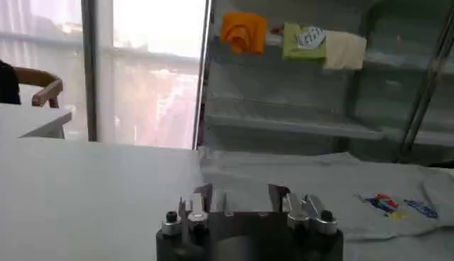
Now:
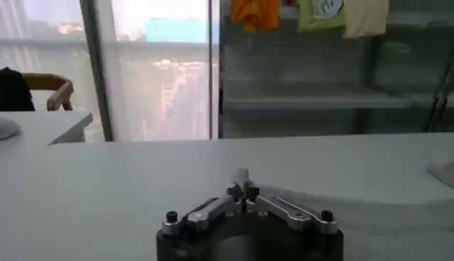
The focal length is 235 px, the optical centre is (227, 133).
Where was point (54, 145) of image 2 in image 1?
[26, 138]
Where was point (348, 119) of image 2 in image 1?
[328, 145]
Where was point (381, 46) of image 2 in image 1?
[361, 81]
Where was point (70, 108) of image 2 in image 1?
[56, 106]
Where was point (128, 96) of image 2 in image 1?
[118, 100]
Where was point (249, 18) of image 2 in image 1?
[237, 40]
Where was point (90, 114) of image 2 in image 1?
[70, 113]
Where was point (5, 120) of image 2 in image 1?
out of view
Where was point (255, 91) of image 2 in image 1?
[239, 109]
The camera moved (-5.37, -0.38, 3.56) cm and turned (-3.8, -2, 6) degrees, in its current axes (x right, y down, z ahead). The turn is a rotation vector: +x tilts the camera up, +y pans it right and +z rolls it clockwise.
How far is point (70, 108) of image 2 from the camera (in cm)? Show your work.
Match in image 1: (56, 106)
Lens distortion: small
With the camera's turn undone = (56, 106) rotated by (3.8, 2, -6) degrees = (64, 108)
Disparity in x = 64 − 70 = -6 px, too small to triangulate
Depth ≈ 119.6 cm
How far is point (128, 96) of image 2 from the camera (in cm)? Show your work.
Match in image 1: (118, 100)
Lens distortion: small
With the camera's turn undone = (118, 100) rotated by (3.8, 2, -6) degrees = (123, 96)
Disparity in x = 123 − 128 = -5 px, too small to triangulate
Depth ≈ 153.4 cm
